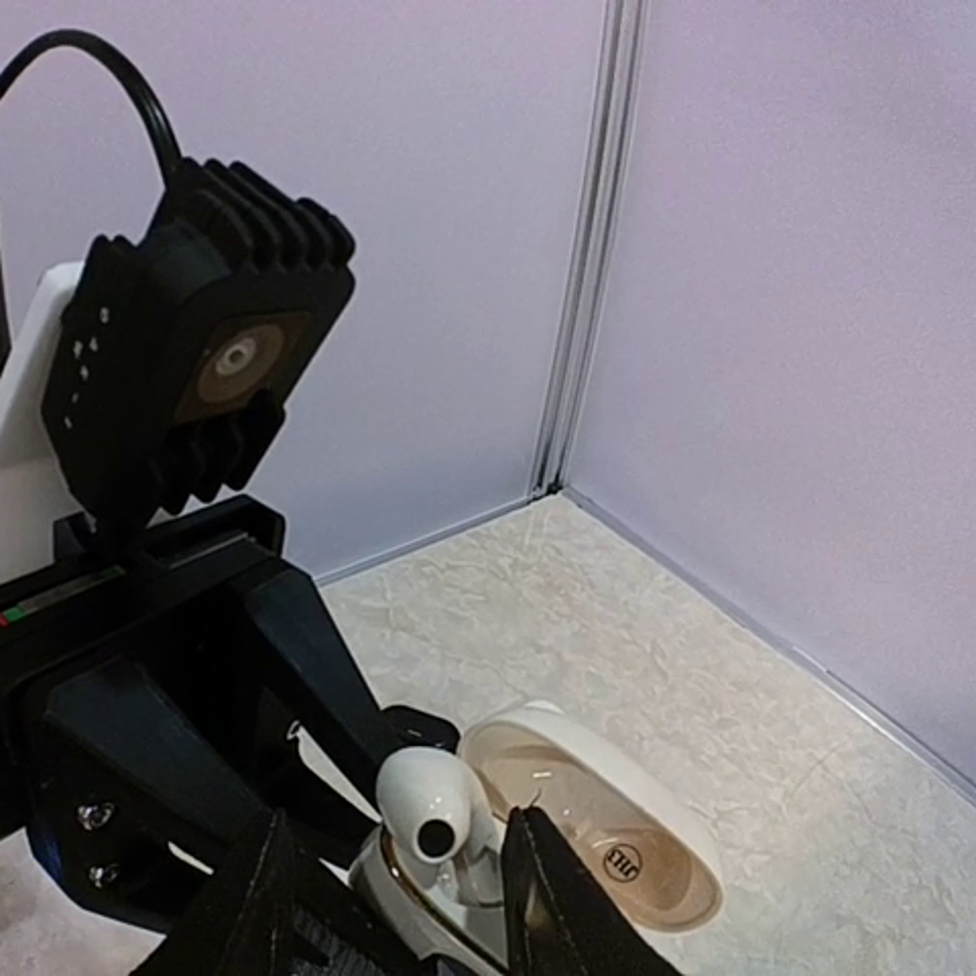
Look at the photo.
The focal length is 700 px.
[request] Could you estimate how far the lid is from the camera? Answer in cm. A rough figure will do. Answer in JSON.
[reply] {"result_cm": 10}
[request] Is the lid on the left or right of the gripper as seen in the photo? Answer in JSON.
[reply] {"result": "right"}
